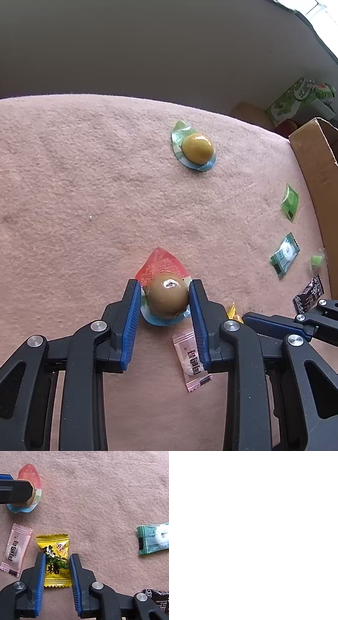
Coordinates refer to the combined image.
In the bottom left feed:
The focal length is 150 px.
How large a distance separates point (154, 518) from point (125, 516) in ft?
0.10

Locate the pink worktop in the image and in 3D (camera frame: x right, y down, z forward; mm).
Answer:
(102, 484), at (19, -49, 137)

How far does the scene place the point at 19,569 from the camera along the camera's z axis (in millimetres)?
128

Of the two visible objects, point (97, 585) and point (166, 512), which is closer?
point (97, 585)

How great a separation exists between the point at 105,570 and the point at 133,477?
94 millimetres

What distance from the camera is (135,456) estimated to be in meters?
0.14

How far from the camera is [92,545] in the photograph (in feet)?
0.43

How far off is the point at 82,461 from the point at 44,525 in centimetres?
7.8

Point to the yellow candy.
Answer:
(55, 560)

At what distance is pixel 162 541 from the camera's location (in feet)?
0.40

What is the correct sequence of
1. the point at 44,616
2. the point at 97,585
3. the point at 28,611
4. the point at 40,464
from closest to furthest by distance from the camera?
1. the point at 28,611
2. the point at 97,585
3. the point at 44,616
4. the point at 40,464

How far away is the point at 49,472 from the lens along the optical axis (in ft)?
0.47

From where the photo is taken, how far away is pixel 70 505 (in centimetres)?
13.6

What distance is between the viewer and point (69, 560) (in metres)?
0.13

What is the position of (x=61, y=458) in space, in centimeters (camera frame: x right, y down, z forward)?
(-2.2, -8.3, 14.3)

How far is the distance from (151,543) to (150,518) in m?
0.02

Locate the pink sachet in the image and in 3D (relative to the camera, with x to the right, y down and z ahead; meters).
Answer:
(16, 551), at (-0.063, 0.016, 0.127)

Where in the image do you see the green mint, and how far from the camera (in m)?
[160,540], 0.122 m

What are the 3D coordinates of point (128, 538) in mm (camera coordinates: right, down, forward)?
(40, 3, 130)

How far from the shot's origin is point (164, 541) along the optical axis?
0.400ft

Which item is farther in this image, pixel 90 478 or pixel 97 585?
pixel 90 478
